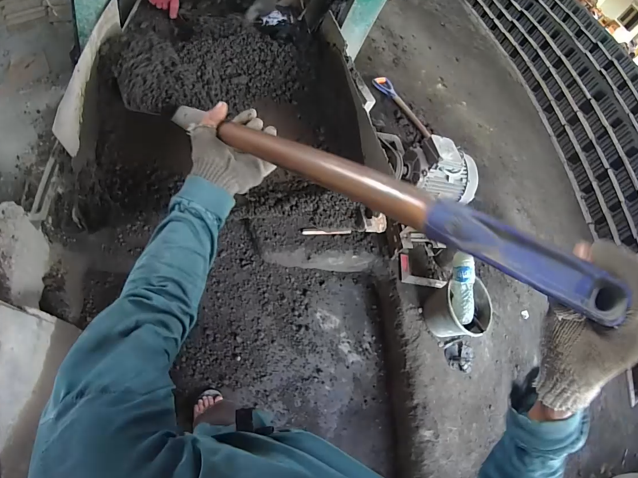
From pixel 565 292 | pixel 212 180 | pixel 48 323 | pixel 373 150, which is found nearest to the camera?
pixel 565 292

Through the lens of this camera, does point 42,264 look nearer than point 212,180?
No

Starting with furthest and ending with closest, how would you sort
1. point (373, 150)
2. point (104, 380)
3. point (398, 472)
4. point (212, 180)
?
1. point (398, 472)
2. point (373, 150)
3. point (212, 180)
4. point (104, 380)

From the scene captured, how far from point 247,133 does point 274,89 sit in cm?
43.8

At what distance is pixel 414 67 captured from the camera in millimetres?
2333

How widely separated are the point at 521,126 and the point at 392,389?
2.364 meters

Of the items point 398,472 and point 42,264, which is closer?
point 42,264

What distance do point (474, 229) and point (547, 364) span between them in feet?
0.389

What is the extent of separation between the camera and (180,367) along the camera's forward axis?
121.3 centimetres

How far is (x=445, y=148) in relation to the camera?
1.213 m

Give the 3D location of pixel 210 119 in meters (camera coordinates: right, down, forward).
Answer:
(-0.152, -0.169, 0.459)

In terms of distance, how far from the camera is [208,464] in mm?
185

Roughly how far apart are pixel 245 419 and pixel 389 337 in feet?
3.717

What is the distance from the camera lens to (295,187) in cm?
68.7

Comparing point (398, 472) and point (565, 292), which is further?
point (398, 472)

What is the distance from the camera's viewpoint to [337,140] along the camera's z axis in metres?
0.769

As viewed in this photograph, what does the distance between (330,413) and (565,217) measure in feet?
7.147

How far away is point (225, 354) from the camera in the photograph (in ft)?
4.233

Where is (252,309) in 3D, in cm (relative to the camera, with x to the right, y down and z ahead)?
(-27.2, 28.8, 141.4)

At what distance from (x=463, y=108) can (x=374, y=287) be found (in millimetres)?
1593

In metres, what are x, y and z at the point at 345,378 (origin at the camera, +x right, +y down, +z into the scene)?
(0.114, 0.587, 1.405)

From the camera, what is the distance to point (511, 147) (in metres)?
2.255

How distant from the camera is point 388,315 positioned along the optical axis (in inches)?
58.28
